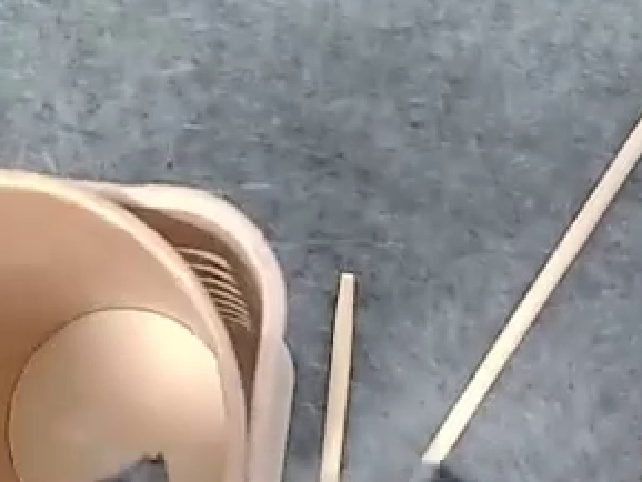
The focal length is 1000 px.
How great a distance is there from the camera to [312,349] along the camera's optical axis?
0.962 feet

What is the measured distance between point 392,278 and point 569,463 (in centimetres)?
7.3

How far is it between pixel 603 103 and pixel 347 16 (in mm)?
80

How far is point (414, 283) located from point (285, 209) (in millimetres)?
44

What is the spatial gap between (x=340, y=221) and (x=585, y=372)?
0.08 meters

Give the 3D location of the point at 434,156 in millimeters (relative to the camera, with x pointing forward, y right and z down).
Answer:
(307, 34, -25)

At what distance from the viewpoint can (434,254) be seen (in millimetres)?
300

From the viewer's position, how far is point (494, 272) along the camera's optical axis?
0.30m

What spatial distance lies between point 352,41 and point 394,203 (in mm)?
52

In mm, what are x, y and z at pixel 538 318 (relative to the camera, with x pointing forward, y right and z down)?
(295, 63, 23)

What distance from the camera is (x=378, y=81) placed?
1.021 ft

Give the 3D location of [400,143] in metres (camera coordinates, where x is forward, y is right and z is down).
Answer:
(0.308, 0.024, -0.029)

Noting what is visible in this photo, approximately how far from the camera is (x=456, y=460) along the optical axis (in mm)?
286

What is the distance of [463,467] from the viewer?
286mm

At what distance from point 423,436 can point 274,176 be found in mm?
90

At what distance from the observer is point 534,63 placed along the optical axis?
0.31 metres

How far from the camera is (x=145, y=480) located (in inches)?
4.72

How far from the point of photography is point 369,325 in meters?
0.29
